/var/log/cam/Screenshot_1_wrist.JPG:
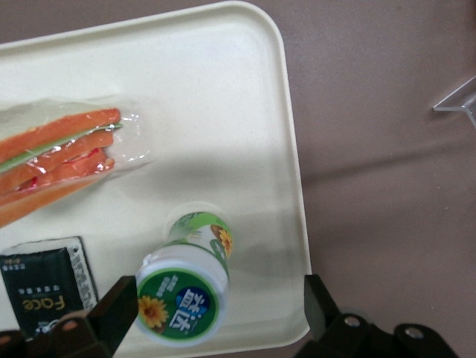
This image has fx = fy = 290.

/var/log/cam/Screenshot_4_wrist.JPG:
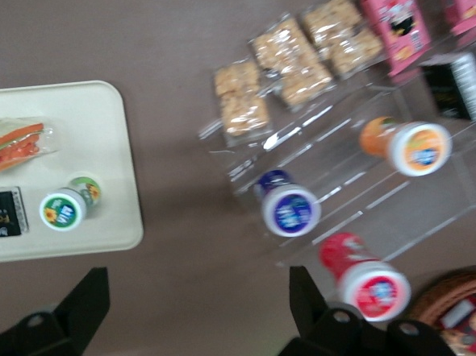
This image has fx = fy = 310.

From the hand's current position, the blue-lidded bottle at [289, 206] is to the right.
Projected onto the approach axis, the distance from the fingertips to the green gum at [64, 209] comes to 24.2 cm.
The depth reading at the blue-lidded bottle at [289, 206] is 32.0 cm.
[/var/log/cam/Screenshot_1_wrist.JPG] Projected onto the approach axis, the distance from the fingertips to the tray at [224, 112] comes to 6.9 cm.
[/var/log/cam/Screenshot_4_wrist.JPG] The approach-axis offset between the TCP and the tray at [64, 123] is 31.2 cm.
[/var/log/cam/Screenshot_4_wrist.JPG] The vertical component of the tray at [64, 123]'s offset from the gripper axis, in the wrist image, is 7.2 cm up.
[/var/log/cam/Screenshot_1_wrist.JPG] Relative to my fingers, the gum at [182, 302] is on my left.
